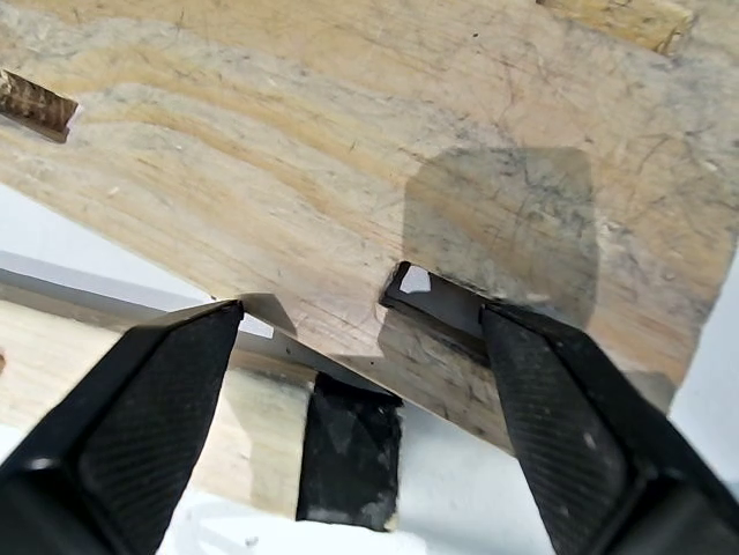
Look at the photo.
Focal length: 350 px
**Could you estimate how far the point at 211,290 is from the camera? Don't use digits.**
ten centimetres

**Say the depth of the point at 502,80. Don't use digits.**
ten centimetres

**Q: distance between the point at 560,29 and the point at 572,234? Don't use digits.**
six centimetres

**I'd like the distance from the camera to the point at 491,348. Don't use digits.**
nine centimetres

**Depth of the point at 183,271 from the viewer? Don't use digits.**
ten centimetres

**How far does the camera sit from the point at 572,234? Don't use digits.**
nine centimetres

